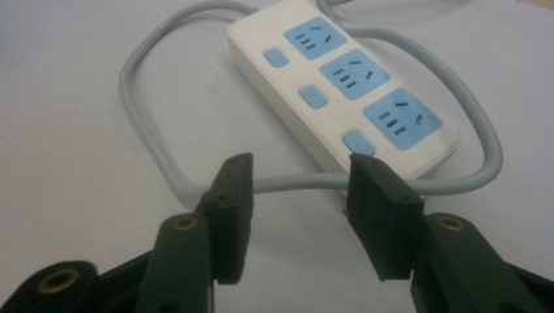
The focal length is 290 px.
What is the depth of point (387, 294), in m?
0.149
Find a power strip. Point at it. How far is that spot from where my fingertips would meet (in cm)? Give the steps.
Where the fingertips would meet: at (299, 172), depth ≈ 11.2 cm
Power strip: at (346, 107), depth ≈ 17.0 cm
Ahead = object depth − fingertip depth = 17.0 − 11.2 = 5.8 cm
Right of the fingertips ≈ 3.3 cm
Down from the fingertips ≈ -3.6 cm
Straight-line distance = √(ahead² + right² + down²) = √(5.8² + 3.3² + (-3.6)²) = 7.6 cm
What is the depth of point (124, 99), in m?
0.214
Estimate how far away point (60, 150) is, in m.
0.197
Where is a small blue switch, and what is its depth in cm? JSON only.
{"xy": [314, 98], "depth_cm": 17.4}
